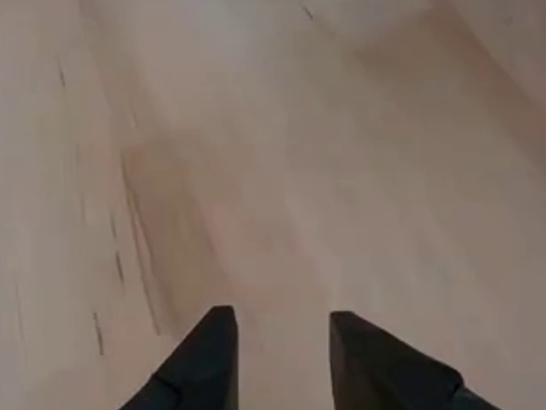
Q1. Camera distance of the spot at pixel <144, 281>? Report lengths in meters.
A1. Roughly 0.174 m.

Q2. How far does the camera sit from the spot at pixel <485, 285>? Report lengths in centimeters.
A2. It's about 16.4 cm away.

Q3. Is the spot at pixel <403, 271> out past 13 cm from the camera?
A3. yep

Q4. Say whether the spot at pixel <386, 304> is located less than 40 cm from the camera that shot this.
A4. yep

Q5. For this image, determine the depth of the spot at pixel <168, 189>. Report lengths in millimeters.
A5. 193 mm, roughly.

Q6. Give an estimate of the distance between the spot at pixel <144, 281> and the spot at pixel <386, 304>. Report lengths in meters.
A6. Estimated: 0.073 m.

